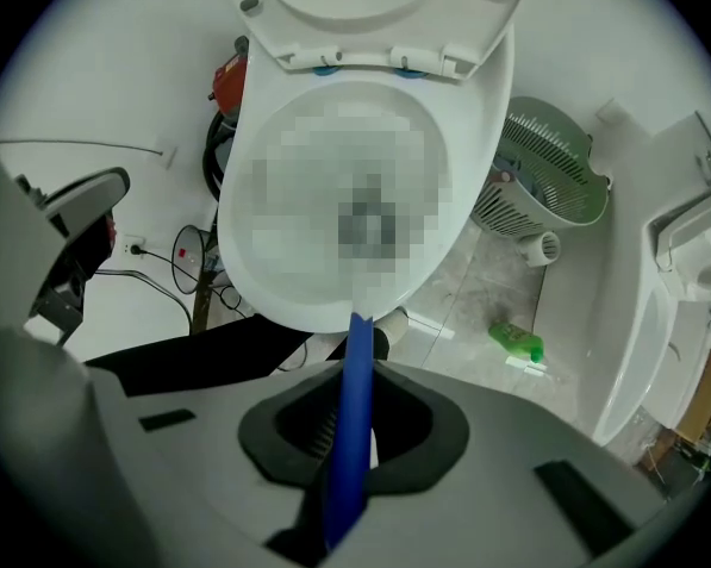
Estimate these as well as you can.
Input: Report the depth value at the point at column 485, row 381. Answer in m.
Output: 0.539 m
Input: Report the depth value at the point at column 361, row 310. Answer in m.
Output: 0.121 m
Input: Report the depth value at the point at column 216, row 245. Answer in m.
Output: 0.647 m
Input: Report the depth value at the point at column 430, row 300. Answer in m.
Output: 0.576 m
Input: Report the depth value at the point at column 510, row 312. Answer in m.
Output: 0.512 m
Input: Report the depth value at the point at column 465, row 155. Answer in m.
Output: 0.164 m
